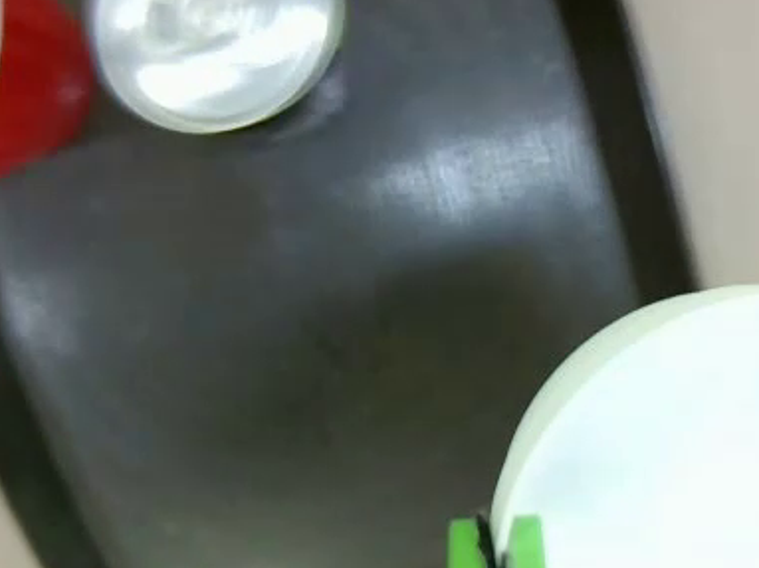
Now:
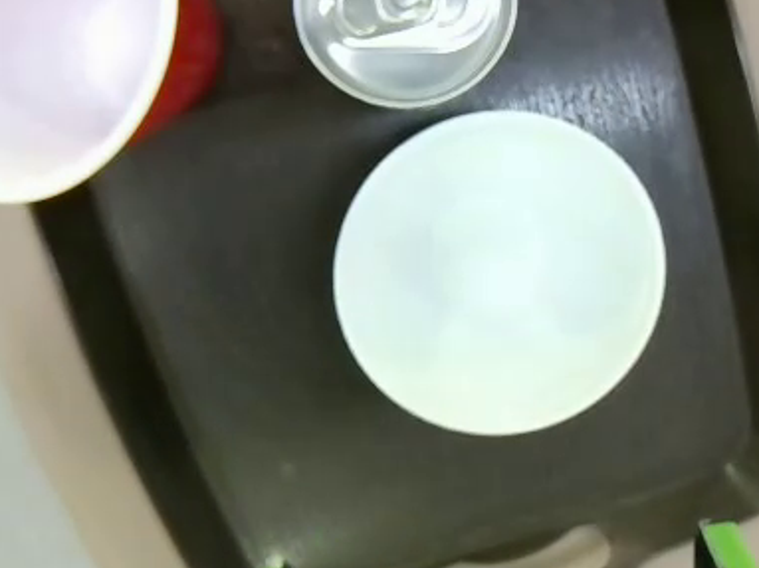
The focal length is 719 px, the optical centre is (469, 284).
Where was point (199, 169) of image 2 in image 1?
[69, 211]
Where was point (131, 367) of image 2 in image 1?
[7, 418]
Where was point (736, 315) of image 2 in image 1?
hidden
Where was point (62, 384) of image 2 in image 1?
out of view
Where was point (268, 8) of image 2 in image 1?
hidden
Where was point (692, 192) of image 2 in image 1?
[596, 228]
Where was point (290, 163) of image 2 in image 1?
[159, 204]
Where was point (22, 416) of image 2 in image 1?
out of view
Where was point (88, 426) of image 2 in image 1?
out of view
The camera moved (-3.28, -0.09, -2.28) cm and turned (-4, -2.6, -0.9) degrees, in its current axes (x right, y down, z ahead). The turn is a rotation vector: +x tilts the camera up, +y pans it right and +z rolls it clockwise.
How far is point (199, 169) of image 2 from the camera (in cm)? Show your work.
Same point in image 1: (69, 211)
Lens distortion: too large to triangulate
Depth ≈ 27.0 cm
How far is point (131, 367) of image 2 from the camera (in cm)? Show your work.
Same point in image 1: (7, 418)
Lens distortion: too large to triangulate
Depth ≈ 27.6 cm
